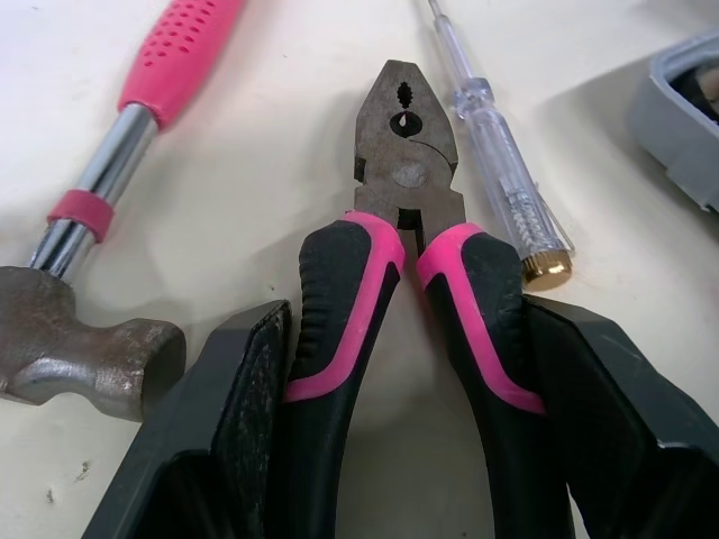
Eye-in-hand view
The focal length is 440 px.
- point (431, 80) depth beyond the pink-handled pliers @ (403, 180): 4.1 cm
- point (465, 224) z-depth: 9.5 cm
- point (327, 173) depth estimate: 12.4 cm
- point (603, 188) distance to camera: 12.4 cm
